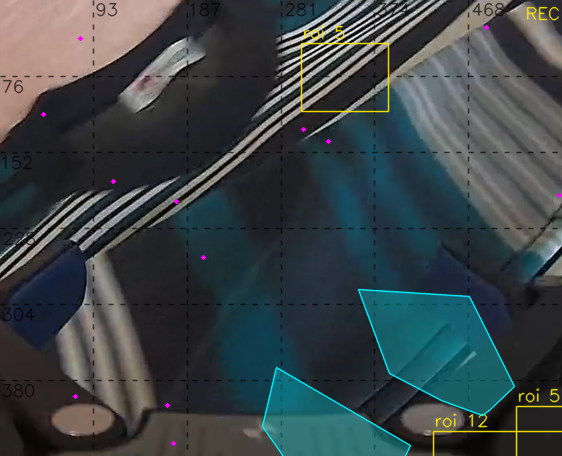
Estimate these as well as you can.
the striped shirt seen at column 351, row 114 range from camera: 0.298 metres
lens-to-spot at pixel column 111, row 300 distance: 0.280 metres
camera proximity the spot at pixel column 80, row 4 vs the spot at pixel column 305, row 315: the spot at pixel column 305, row 315
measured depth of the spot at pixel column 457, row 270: 0.128 metres
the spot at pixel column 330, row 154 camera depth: 0.290 metres
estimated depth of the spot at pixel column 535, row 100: 0.270 metres
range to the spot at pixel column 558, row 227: 0.237 metres
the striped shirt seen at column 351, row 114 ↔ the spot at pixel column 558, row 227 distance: 0.118 metres
